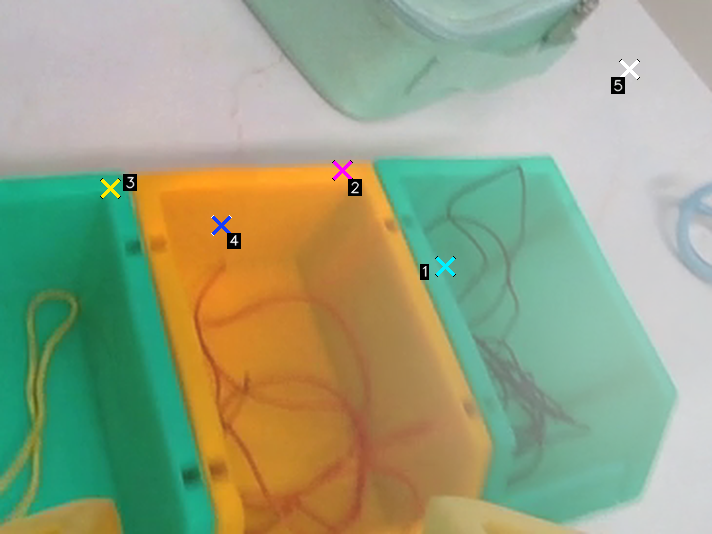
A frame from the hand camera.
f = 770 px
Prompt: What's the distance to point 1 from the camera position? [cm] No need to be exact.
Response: 45 cm

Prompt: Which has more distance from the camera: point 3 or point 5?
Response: Point 5

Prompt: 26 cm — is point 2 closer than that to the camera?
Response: Nope

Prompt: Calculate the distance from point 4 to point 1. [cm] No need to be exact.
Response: 15 cm

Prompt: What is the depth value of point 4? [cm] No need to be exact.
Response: 35 cm

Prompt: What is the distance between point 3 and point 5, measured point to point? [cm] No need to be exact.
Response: 53 cm

